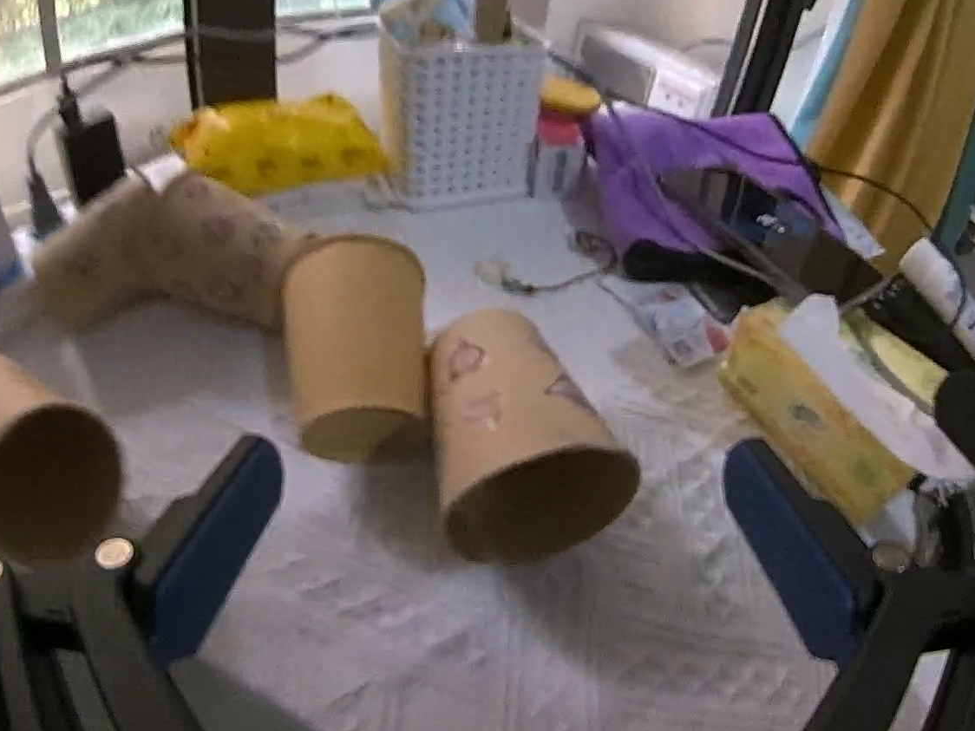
Would pushing the plain brown cup at <354, 355> to the left, as seen from the camera, move it toward the patterned paper cup at <526, 433>?

no

To start with the leftmost of the two items in the image, which should the arm pick up, the patterned paper cup at <526, 433> or the plain brown cup at <354, 355>?

the plain brown cup

